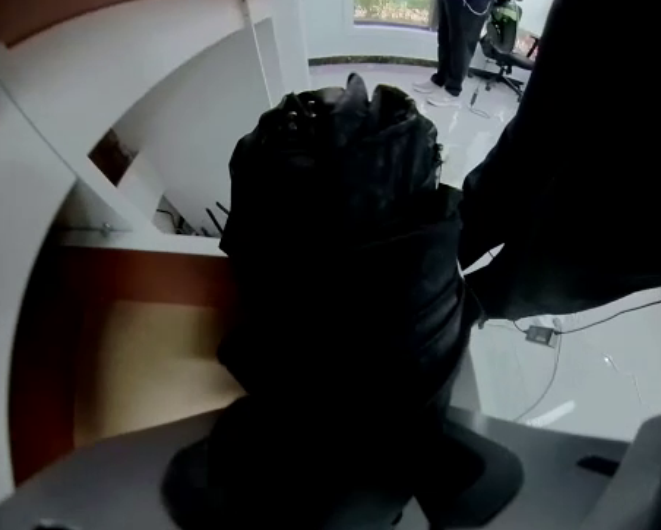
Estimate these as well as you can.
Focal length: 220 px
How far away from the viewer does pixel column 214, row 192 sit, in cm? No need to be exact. roughly 71 cm
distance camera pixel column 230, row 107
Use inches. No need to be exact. roughly 19 in
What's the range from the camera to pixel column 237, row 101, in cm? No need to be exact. roughly 48 cm
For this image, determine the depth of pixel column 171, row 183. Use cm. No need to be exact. roughly 68 cm
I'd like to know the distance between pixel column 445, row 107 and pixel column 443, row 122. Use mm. roughly 187 mm
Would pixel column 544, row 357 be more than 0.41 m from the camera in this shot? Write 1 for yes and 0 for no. 1
